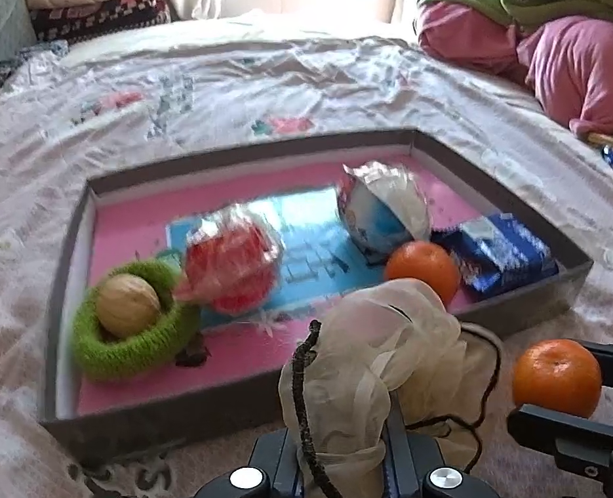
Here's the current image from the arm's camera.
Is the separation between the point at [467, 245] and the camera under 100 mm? No.
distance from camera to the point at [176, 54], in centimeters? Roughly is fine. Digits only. 76
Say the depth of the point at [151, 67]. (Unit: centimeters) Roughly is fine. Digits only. 68
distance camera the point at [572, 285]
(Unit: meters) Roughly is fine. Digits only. 0.20
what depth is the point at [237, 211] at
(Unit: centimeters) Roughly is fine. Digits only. 21
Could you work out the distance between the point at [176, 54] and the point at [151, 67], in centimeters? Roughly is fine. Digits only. 10
